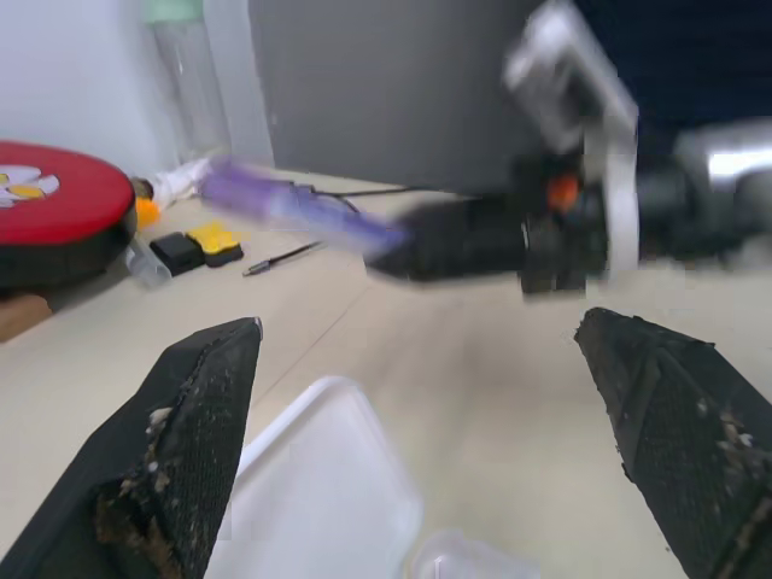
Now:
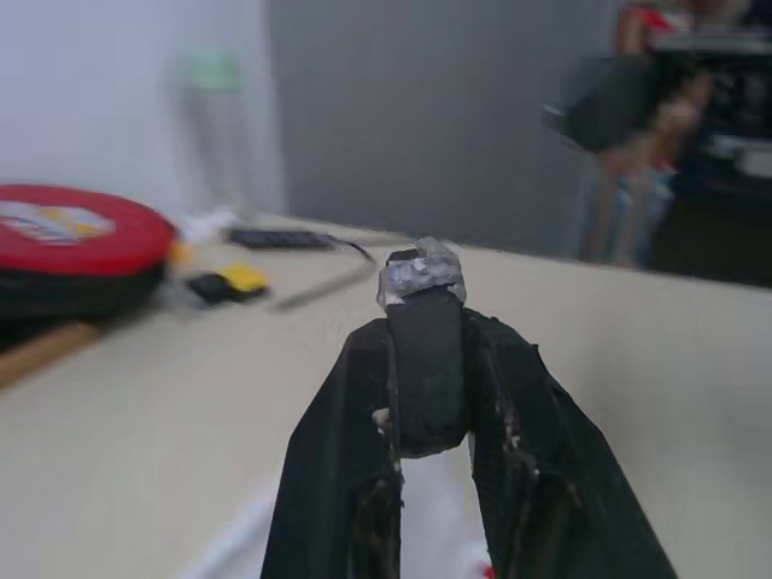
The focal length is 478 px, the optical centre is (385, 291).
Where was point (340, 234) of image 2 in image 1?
[326, 186]
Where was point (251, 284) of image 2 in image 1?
[222, 245]
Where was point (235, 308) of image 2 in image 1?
[206, 273]
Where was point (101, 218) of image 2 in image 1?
[53, 176]
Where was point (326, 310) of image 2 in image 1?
[304, 273]
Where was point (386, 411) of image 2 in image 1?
on the gripper
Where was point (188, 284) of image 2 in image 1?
[154, 247]
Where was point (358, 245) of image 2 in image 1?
[344, 198]
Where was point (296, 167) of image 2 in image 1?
[279, 113]
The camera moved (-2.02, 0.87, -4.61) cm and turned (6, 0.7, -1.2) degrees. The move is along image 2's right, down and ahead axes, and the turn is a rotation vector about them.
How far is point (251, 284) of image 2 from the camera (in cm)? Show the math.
Same point in image 1: (222, 245)
Lens distortion: small
Corrected for the turn = (222, 245) rotated by (-6, -0.7, 1.2) degrees = (217, 292)
Disparity in x = 217 - 251 = -34 px
Pixels from centre = 217 - 385 = -168 px
Depth = (focal length · move right - pixels from centre · move ahead) / disparity = (478 · (-2.02) - (-168) · (-4.61)) / (-34) = (-965.56 - 774.48) / (-34) = -1740.04 / (-34) = 51.2 cm
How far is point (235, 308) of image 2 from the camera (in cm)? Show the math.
Same point in image 1: (206, 273)
Lens distortion: small
Corrected for the turn = (206, 273) rotated by (-6, -0.7, 1.2) degrees = (199, 319)
Disparity in x = 199 - 235 = -36 px
Pixels from centre = 199 - 385 = -186 px
Depth = (focal length · move right - pixels from centre · move ahead) / disparity = (478 · (-2.02) - (-186) · (-4.61)) / (-36) = (-965.56 - 857.46) / (-36) = -1823.02 / (-36) = 50.6 cm
